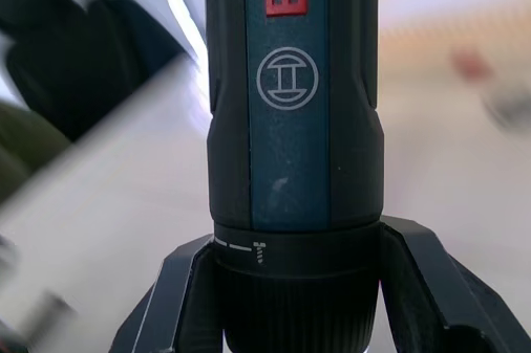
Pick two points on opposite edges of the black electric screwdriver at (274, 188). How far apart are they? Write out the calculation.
Actual size: about 3.5 cm
Opposite edges: (210, 189), (382, 187)
Size in pixels = sqrt((382 - 210)^2 + (189 - 187)^2) = 172 px
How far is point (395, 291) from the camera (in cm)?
8.1
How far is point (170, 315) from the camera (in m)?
0.066
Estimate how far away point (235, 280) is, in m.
0.084
